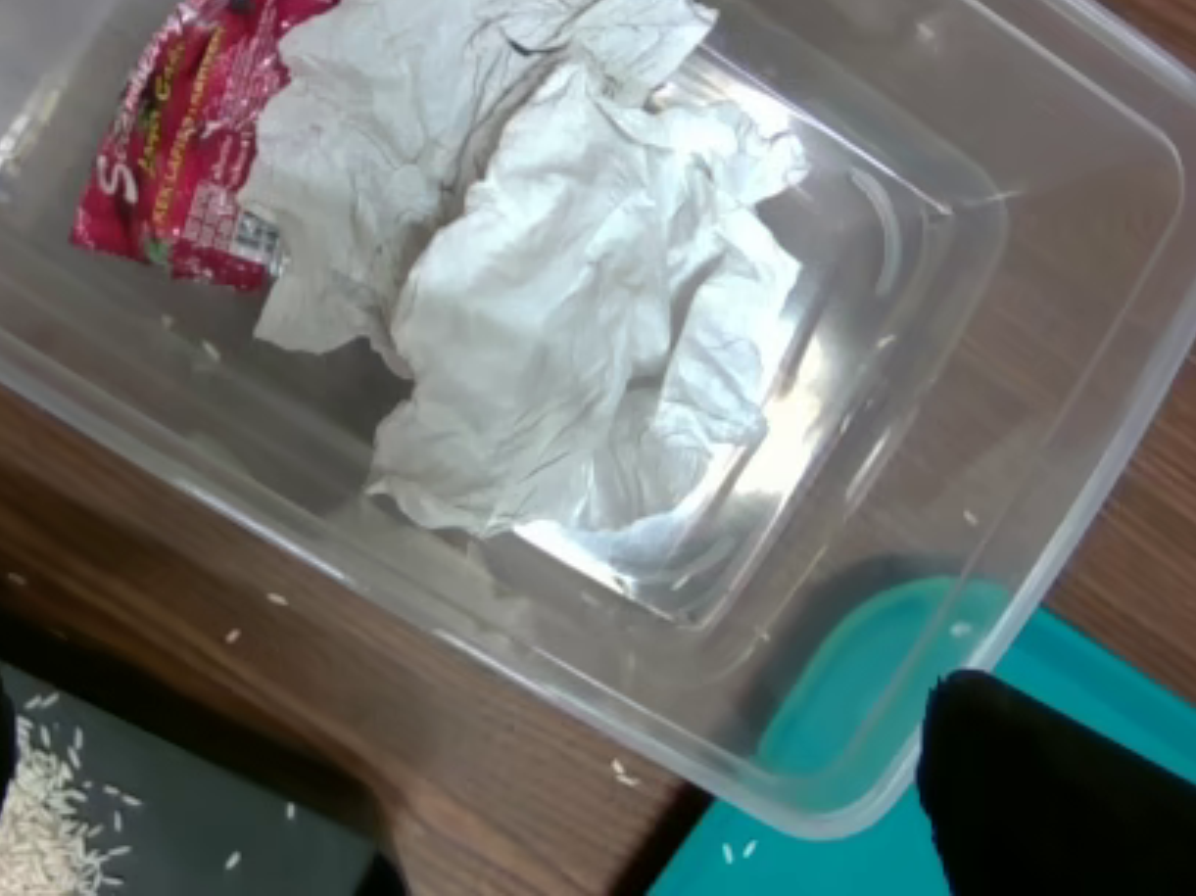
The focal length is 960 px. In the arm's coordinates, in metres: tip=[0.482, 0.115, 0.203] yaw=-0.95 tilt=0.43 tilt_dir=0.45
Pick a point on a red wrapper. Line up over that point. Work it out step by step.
Red wrapper: pixel (163, 218)
Going straight down, the gripper lands at: (418, 476)
Error right in the picture ≈ -0.070 m
Error up in the picture ≈ 0.070 m
Picture right, in the arm's axes = (cos(yaw), sin(yaw)) = (cos(-0.95), sin(-0.95)) = (0.582, -0.813)
Picture up, in the arm's axes = (-sin(yaw), cos(yaw)) = (0.813, 0.582)
Move = error right × picture right + error up × picture up = -0.070 × (0.582, -0.813) + 0.070 × (0.813, 0.582) = (0.016, 0.098) m
Target = tip + move = (0.482, 0.115) + (0.016, 0.098) = (0.498, 0.213) m
Distance to move = √(0.016² + 0.098²) = 0.099 m
Lined up already (within 0.02 m)? 0.099 ≥ 0.02, so no
